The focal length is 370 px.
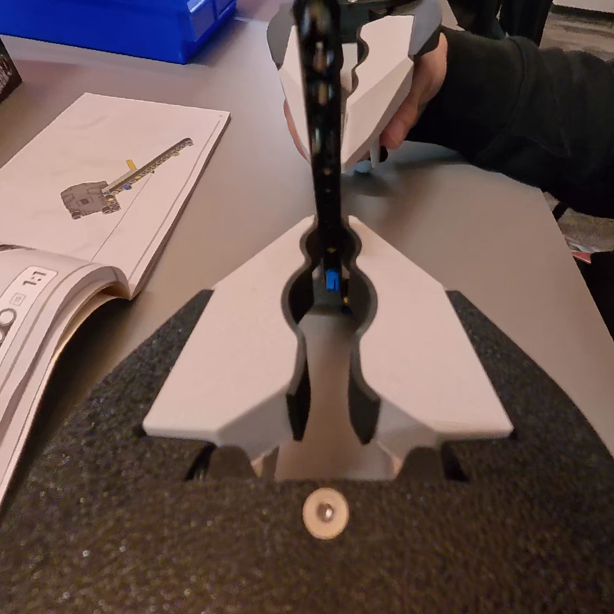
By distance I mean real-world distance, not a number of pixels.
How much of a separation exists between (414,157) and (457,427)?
0.28 metres

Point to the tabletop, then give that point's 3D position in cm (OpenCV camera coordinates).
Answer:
(451, 247), at (9.9, -4.3, 24.5)

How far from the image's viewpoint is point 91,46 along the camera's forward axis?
0.36 m

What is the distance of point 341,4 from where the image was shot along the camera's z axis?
0.17 meters

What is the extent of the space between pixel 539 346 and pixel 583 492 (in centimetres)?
17.6

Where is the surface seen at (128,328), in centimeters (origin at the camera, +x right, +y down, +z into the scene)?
(-9.2, 0.9, 20.0)

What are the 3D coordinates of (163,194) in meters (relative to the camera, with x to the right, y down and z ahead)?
(-0.099, -0.080, 0.253)

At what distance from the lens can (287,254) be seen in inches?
4.32

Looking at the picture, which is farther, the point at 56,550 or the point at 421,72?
the point at 421,72

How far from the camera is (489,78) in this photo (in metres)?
0.24

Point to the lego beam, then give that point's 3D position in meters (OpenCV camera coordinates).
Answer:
(323,123), at (0.004, -0.044, 0.082)

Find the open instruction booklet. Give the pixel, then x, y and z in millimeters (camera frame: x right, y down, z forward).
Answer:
[88,171], at (-154, -98, 259)

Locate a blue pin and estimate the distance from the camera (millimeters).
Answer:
(332, 280), 142 millimeters

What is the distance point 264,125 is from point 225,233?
13.2cm

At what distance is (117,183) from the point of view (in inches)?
10.01

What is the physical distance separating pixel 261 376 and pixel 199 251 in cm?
17.2

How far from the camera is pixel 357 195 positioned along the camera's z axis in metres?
0.27

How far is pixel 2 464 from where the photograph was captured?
151 mm

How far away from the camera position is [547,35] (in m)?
2.50

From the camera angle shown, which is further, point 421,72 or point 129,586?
point 421,72
